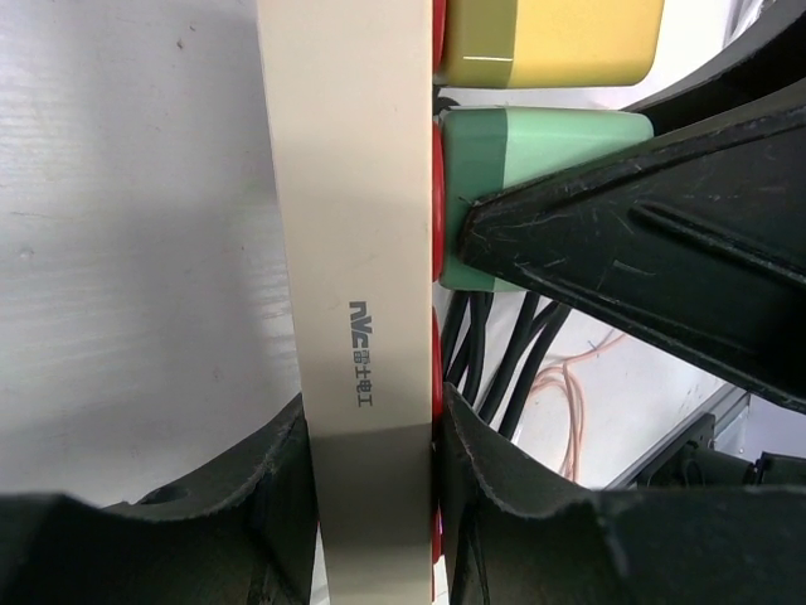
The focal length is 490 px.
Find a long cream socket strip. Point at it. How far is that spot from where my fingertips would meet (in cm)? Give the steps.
Where the fingertips would meet: pixel (384, 387), depth ~ 14.8 cm
Long cream socket strip: pixel (345, 62), depth ~ 8.5 cm
Forward = object depth - fingertip depth = 8.5 - 14.8 = -6.3 cm
Right of the fingertips ~ -0.3 cm
Down from the fingertips ~ -6.7 cm
Straight-line distance = sqrt(forward**2 + right**2 + down**2) = sqrt((-6.3)**2 + (-0.3)**2 + (-6.7)**2) = 9.2 cm
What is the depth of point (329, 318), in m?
0.099
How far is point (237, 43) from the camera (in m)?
0.154
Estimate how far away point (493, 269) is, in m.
0.104
